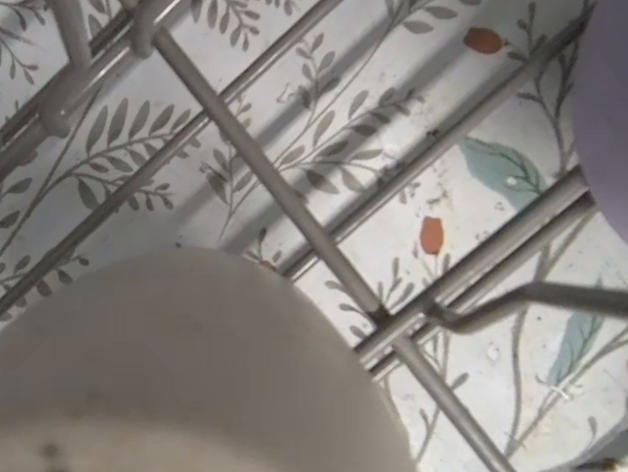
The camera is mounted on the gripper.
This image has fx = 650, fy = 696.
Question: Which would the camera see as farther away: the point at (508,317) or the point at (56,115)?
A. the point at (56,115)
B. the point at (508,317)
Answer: B

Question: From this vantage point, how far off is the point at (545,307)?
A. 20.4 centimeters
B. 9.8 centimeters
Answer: A

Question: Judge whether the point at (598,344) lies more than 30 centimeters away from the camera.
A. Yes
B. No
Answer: B

